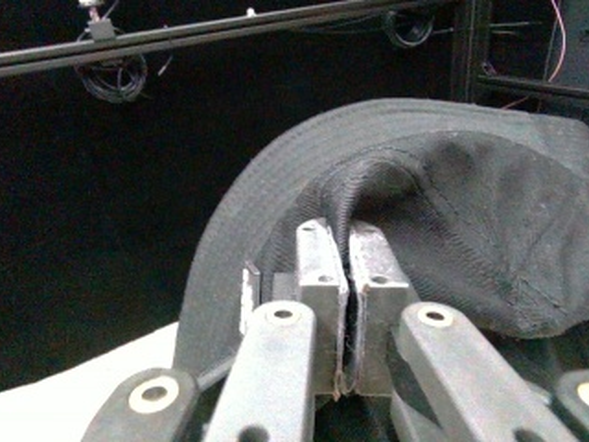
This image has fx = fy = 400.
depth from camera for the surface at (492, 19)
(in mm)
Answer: 1256
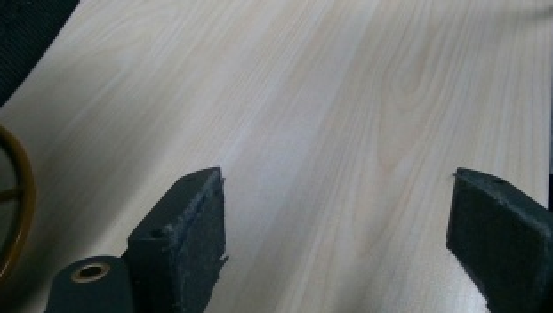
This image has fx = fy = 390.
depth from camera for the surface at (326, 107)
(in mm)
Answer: 199
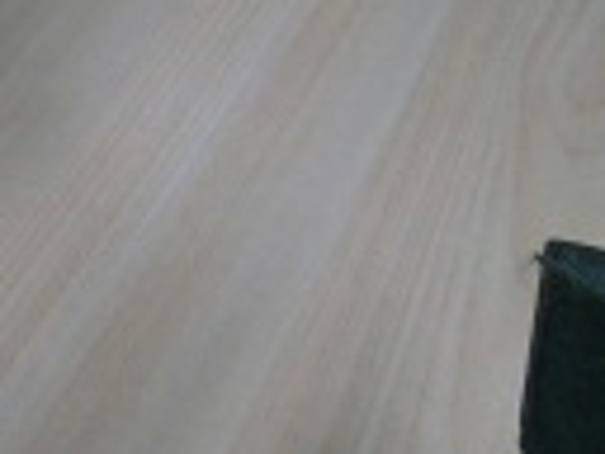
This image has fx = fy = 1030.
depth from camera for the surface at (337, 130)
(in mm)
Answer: 218
